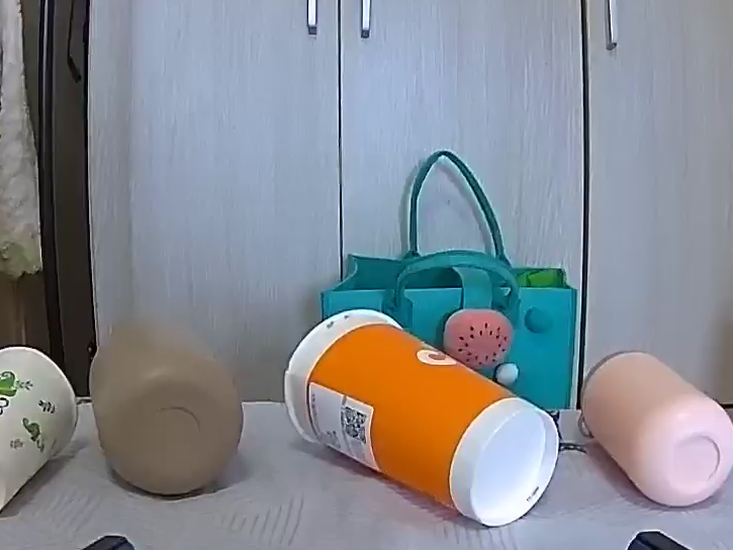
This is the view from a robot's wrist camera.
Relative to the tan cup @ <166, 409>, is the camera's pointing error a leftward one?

no

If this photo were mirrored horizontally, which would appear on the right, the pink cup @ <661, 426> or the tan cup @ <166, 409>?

the tan cup

